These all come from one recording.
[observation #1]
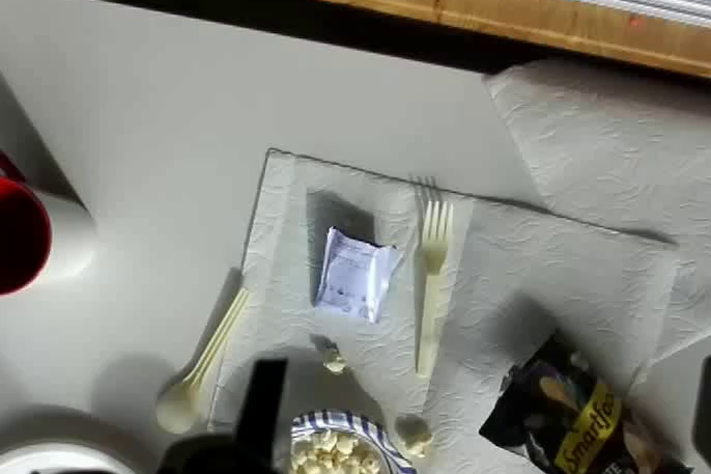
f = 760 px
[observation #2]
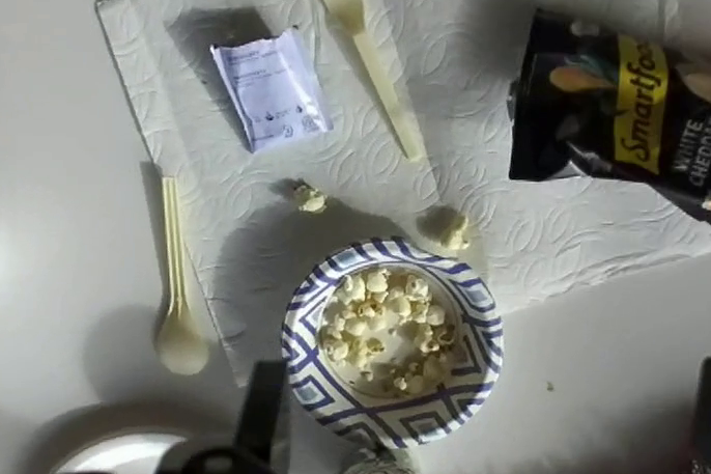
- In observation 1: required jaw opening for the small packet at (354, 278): 0.058 meters
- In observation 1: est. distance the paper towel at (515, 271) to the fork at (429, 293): 0.076 meters
